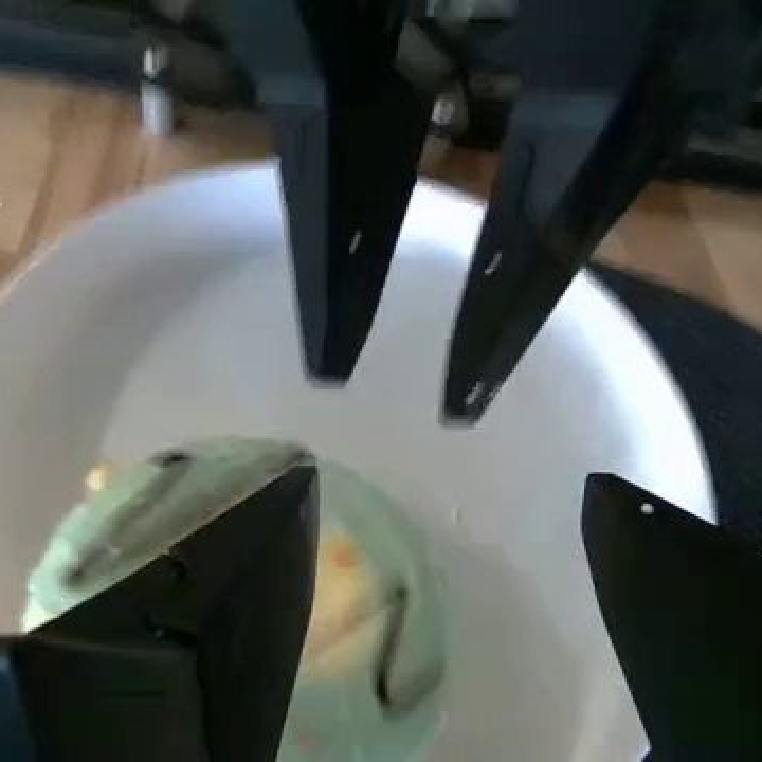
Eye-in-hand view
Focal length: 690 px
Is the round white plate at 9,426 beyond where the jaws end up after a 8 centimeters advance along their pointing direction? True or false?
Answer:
false
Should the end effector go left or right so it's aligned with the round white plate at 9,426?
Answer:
left
